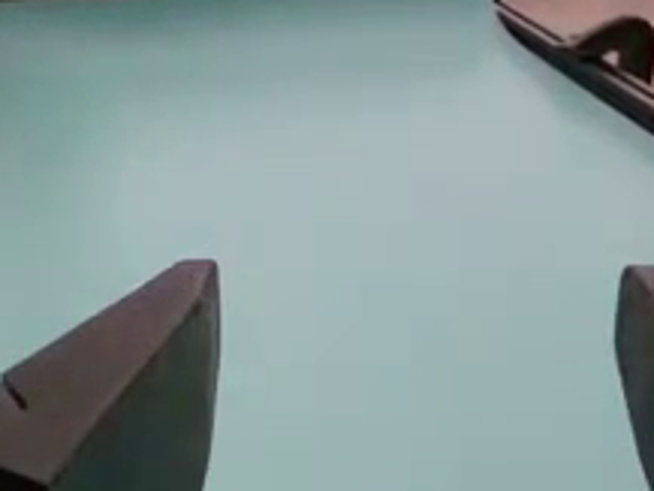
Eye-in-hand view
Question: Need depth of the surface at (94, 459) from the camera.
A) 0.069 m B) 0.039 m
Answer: A

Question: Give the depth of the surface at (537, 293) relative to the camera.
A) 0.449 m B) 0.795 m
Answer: A

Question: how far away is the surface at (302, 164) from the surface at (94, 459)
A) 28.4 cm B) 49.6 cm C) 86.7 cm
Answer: B

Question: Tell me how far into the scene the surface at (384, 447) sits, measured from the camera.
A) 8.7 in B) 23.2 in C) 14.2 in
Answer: C

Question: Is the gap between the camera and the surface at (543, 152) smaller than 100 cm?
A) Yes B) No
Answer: A

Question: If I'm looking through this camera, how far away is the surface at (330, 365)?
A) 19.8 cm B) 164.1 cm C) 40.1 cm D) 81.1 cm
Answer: C

